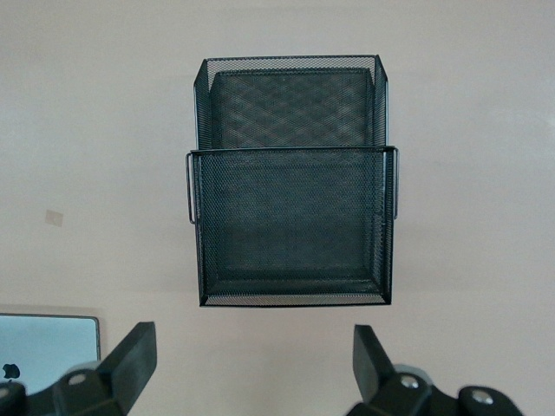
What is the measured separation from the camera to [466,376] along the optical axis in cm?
59.5

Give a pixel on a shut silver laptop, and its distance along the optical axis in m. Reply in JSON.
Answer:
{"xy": [48, 346], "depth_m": 0.599}

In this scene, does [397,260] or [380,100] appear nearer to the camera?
[380,100]

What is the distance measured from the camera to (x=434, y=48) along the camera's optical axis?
20.91 inches

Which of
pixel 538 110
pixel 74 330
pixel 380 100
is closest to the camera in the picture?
pixel 380 100

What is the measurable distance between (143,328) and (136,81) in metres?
0.512

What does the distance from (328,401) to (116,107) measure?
63.1 cm

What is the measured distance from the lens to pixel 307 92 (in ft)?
1.777

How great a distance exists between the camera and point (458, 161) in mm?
551

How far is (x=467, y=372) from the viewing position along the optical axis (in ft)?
1.948

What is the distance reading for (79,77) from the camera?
1.793 feet

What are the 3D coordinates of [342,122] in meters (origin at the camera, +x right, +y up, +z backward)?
(0.103, 0.141, -0.546)

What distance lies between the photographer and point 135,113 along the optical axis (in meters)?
0.552

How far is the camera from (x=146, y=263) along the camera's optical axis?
1.908 ft

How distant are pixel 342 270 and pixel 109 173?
0.427m

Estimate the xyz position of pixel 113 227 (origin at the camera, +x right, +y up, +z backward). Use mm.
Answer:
(-287, -31, -575)

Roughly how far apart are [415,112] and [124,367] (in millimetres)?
550

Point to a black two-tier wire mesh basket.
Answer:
(295, 174)

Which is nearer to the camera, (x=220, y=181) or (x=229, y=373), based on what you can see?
(x=220, y=181)
